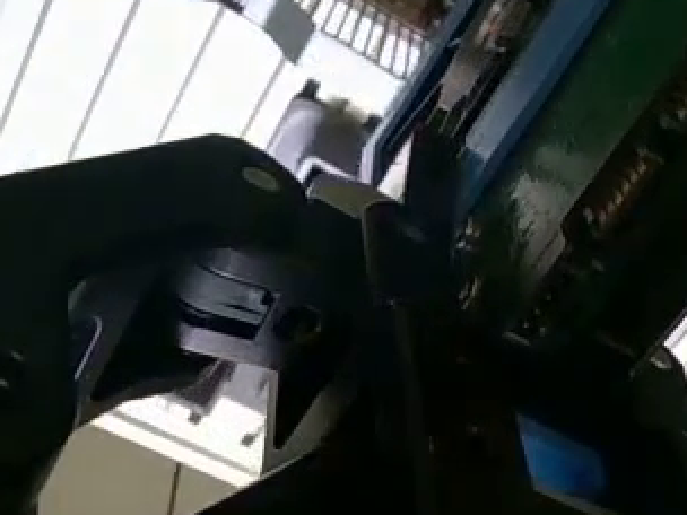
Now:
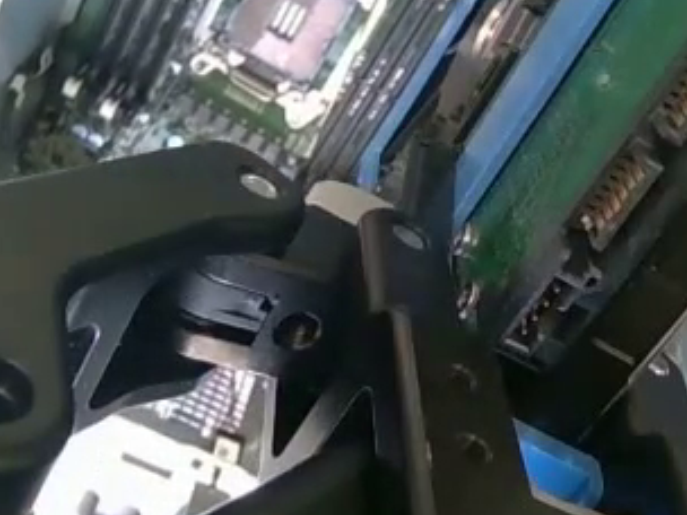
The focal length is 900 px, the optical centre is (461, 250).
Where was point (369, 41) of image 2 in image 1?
out of view
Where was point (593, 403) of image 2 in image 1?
moved
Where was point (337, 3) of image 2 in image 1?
out of view
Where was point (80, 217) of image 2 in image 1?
on the gripper
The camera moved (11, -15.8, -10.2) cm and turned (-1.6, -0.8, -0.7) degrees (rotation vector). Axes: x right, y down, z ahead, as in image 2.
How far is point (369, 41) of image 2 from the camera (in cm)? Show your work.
Match in image 1: out of view, so can't triangulate
Estimated depth: about 46.6 cm
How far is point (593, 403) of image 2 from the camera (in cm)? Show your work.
Match in image 1: it moved, so can't triangulate
Estimated depth: about 11.9 cm
